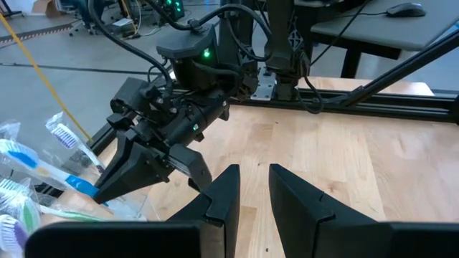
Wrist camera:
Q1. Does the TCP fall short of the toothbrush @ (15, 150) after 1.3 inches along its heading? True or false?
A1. True.

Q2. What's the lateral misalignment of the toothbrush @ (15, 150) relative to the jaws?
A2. Left: 7.1 inches.

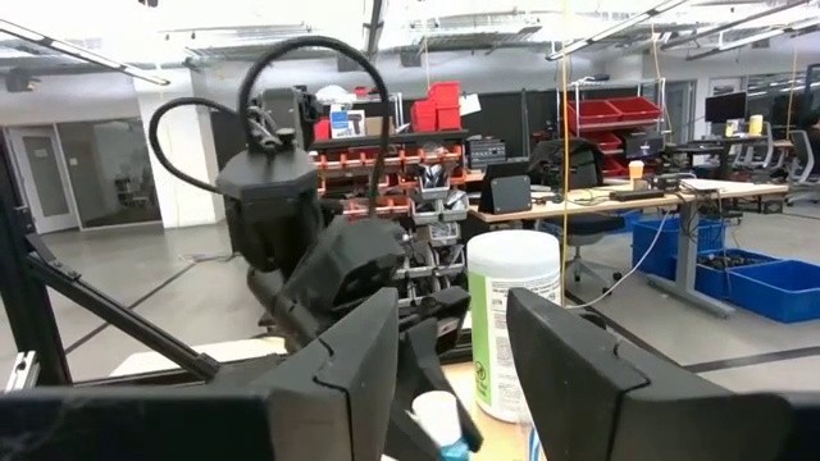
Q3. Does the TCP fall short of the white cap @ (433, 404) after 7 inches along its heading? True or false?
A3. False.

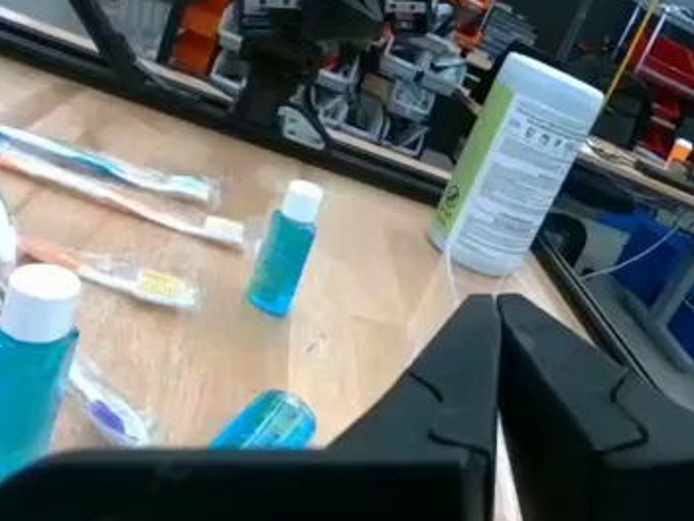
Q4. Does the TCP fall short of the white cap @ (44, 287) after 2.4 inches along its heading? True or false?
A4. True.

